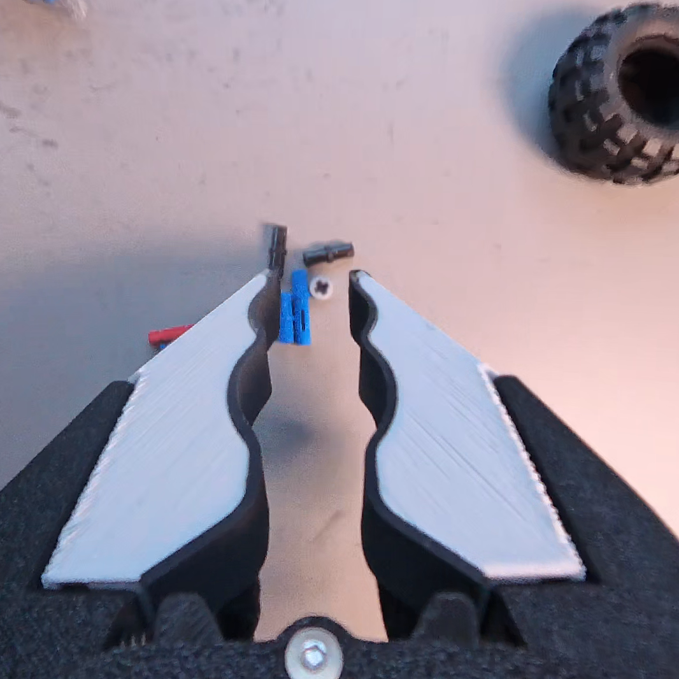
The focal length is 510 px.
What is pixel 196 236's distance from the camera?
160 millimetres

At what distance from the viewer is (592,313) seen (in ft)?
0.585

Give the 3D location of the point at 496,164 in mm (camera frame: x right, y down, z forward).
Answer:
(53, -60, 176)

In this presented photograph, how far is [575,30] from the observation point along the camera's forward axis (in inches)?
7.17

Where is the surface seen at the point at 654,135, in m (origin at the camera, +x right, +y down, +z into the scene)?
(0.093, -0.061, 0.155)

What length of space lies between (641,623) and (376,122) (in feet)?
0.505

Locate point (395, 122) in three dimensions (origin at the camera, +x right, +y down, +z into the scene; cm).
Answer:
(1.9, -7.4, 17.1)

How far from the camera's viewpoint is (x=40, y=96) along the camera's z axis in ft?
0.509

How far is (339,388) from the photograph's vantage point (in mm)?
165

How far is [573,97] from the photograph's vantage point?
6.26 inches

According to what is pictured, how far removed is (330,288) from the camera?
16.3cm

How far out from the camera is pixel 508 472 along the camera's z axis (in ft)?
0.258

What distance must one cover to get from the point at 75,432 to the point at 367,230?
113mm

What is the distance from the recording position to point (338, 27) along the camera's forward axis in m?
0.170
